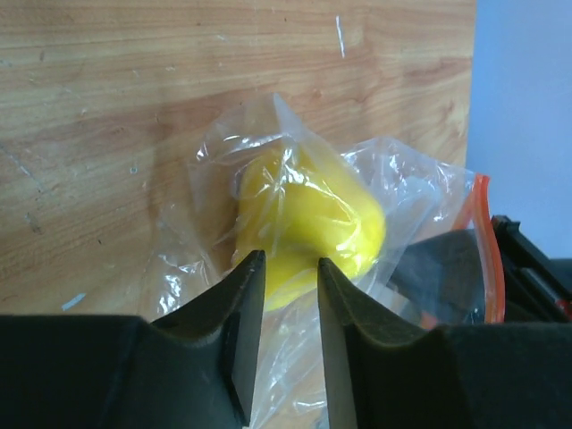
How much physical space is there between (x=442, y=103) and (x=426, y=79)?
0.071 metres

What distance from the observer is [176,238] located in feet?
0.524

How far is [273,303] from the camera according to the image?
0.531 feet

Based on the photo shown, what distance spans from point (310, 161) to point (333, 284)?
0.075 m

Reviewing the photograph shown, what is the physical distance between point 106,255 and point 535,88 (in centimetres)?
63.9

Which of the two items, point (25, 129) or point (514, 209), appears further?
point (514, 209)

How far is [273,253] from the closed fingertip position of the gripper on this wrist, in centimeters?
0.8

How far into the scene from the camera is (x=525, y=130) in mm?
564

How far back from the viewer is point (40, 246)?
0.117m

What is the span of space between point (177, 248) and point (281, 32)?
0.130 meters

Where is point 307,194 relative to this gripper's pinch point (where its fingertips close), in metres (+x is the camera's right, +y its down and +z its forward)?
(0.008, -0.029, 0.005)

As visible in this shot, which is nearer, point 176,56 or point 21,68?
point 21,68

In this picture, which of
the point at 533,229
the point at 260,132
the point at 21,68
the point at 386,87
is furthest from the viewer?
the point at 533,229

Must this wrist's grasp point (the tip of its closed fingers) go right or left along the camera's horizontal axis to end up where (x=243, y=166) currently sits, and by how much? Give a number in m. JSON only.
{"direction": "left", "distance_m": 0.025}

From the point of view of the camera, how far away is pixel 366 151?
0.293 metres

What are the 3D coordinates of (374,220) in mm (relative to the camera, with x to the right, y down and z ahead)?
(40, 1, 170)

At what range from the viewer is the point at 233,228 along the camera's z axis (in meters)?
0.188

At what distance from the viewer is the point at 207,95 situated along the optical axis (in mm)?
161

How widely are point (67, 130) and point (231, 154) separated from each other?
7.5cm

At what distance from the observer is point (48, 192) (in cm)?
11.7

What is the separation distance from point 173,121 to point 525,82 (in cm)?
59.5

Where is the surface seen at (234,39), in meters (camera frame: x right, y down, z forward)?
(-0.027, -0.086, 0.168)

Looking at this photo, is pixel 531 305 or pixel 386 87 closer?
pixel 531 305

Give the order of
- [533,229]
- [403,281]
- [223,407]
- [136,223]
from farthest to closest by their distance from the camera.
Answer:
[533,229] → [403,281] → [136,223] → [223,407]

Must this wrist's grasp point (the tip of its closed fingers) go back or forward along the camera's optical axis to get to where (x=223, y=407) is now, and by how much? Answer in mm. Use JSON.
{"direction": "back", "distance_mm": 78}

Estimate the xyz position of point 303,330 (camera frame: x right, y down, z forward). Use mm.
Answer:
(9, 85, 262)

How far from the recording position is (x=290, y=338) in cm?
25.0
